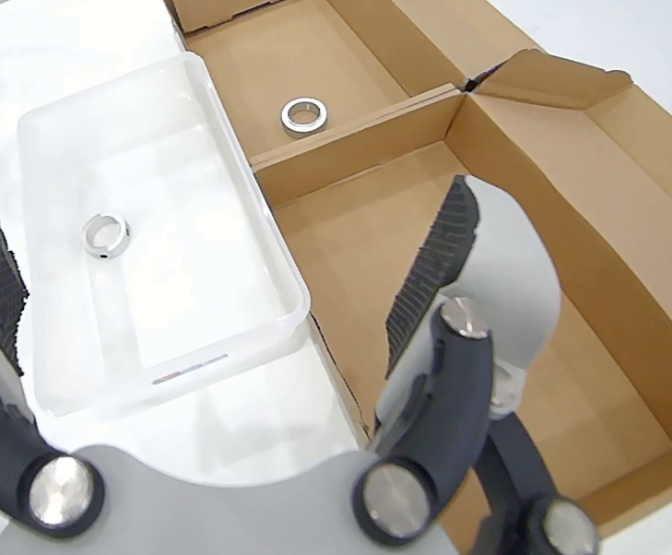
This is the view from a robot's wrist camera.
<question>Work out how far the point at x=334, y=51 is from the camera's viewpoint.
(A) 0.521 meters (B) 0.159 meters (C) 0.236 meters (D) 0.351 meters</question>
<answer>(A) 0.521 meters</answer>
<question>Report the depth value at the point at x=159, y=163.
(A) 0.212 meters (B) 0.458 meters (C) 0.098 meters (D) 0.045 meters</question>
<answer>(B) 0.458 meters</answer>
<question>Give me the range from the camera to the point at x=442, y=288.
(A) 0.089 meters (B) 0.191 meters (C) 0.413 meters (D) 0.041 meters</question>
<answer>(A) 0.089 meters</answer>
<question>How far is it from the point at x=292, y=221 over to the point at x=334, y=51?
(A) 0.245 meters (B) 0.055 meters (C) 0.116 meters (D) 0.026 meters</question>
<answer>(A) 0.245 meters</answer>
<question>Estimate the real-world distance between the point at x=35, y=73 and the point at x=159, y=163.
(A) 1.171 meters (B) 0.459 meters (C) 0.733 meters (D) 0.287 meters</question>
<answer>(D) 0.287 meters</answer>
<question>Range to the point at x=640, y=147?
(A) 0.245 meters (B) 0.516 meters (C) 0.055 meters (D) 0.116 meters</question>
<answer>(B) 0.516 meters</answer>
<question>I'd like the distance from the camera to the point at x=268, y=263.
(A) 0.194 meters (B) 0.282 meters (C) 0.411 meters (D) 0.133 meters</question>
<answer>(C) 0.411 meters</answer>
